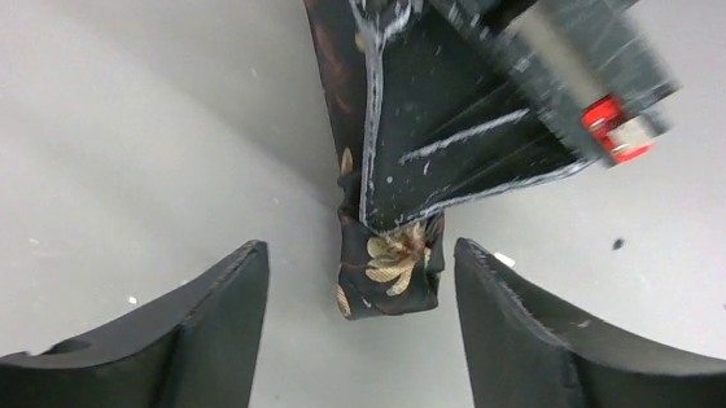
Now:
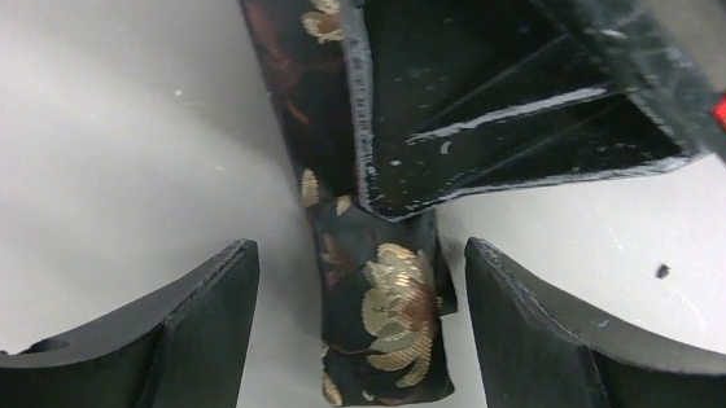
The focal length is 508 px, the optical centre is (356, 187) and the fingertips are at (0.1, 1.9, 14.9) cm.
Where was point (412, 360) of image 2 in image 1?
[398, 274]
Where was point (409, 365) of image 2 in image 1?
[395, 278]
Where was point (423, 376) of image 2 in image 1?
[406, 286]
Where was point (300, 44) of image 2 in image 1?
[352, 49]
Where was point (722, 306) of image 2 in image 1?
[663, 275]
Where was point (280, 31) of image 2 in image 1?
[339, 41]
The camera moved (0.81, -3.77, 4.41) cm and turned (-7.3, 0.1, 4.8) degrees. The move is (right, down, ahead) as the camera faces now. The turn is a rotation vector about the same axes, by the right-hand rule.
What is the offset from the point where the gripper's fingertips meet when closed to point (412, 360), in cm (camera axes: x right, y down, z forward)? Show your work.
Match in image 1: (398, 274)
Lens distortion: small
Corrected for the turn = (398, 274) rotated by (7.3, -0.1, -4.8) degrees = (401, 205)
Parallax in y = 205 − 360 = -155 px
Pixels from centre = 205 − 187 = 18 px
Depth = (focal length × move down − pixels from centre × move ahead) ÷ parallax = (508 × (-3.77) − 18 × 4.41) ÷ (-155) = (-1915.16 − 79.38) ÷ (-155) = -1994.54 ÷ (-155) = 12.9 cm
Right of the camera = (x − centre x) × depth ÷ focal length = (412 − 356) × 12.9 ÷ 508 = 1.4 cm
Down from the camera = (y − centre y) × depth ÷ focal length = (360 − 187) × 12.9 ÷ 508 = 4.4 cm
From the fingertips = (right, down, depth) − fingertips = (1.4, 4.4, 12.9) − (0.1, 1.9, 14.9) = (1.3, 2.5, -2.0) cm
Between the fingers? maybe
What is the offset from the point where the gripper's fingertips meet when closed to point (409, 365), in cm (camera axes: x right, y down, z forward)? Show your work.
Match in image 1: (395, 278)
Lens distortion: small
Corrected for the turn = (395, 278) rotated by (7.3, -0.1, -4.8) degrees = (398, 209)
Parallax in y = 209 − 365 = -156 px
Pixels from centre = 209 − 187 = 22 px
Depth = (focal length × move down − pixels from centre × move ahead) ÷ parallax = (508 × (-3.77) − 22 × 4.41) ÷ (-156) = (-1915.16 − 97.02) ÷ (-156) = -2012.18 ÷ (-156) = 12.9 cm
Right of the camera = (x − centre x) × depth ÷ focal length = (409 − 356) × 12.9 ÷ 508 = 1.3 cm
Down from the camera = (y − centre y) × depth ÷ focal length = (365 − 187) × 12.9 ÷ 508 = 4.5 cm
From the fingertips = (right, down, depth) − fingertips = (1.3, 4.5, 12.9) − (0.1, 1.9, 14.9) = (1.2, 2.6, -2.0) cm
Between the fingers? maybe
